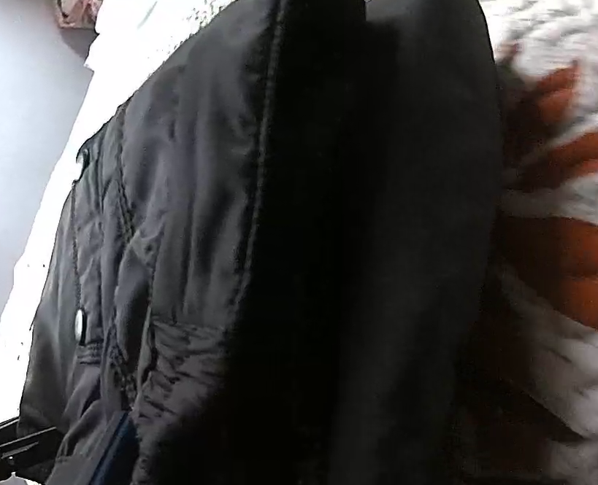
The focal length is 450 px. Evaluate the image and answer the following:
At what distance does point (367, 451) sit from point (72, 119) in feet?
6.854

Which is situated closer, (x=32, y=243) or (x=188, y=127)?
(x=188, y=127)

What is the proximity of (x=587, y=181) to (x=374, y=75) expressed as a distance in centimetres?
7.2

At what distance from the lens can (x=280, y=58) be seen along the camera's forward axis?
0.094 metres

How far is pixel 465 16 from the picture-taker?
0.375 ft

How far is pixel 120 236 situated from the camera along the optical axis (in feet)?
0.493

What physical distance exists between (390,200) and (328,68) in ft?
0.112

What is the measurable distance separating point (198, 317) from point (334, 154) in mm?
47

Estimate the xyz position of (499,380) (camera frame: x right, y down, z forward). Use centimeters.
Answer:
(5.9, 3.8, 11.6)

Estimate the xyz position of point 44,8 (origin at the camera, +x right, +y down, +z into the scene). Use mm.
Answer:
(-1222, -1248, 1769)

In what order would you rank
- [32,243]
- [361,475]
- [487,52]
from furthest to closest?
[32,243]
[487,52]
[361,475]

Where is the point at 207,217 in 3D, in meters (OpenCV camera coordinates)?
(-0.021, -0.006, 0.099)

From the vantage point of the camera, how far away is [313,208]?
94 mm

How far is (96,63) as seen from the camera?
3.745ft

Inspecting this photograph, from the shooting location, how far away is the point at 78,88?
1838 millimetres

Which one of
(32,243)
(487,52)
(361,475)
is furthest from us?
(32,243)

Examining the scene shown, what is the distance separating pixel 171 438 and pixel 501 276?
10.4 centimetres

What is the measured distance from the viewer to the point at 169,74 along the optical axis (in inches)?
5.44

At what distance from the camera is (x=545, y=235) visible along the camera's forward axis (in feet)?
0.394

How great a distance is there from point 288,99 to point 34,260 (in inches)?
36.76

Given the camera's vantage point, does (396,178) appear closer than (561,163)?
Yes

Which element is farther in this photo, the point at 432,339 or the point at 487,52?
the point at 487,52

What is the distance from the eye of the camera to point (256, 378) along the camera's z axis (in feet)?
0.289
